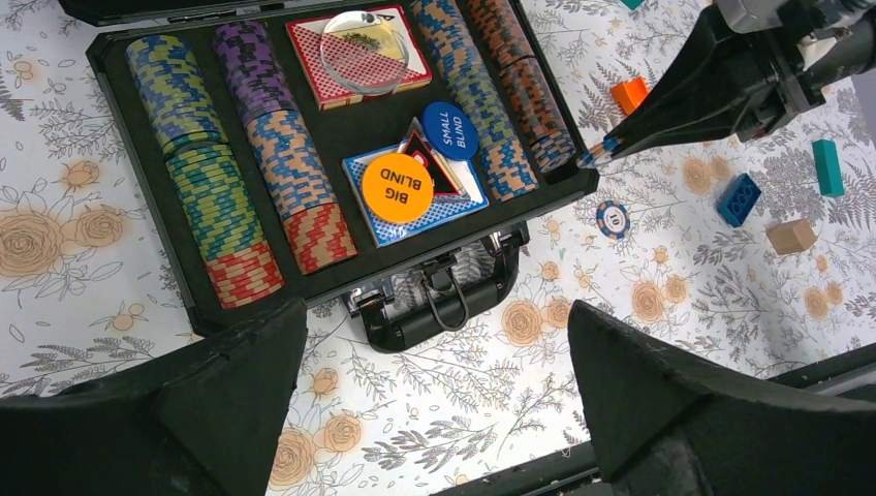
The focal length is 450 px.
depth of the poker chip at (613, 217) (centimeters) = 45.1
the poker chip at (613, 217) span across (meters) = 0.040
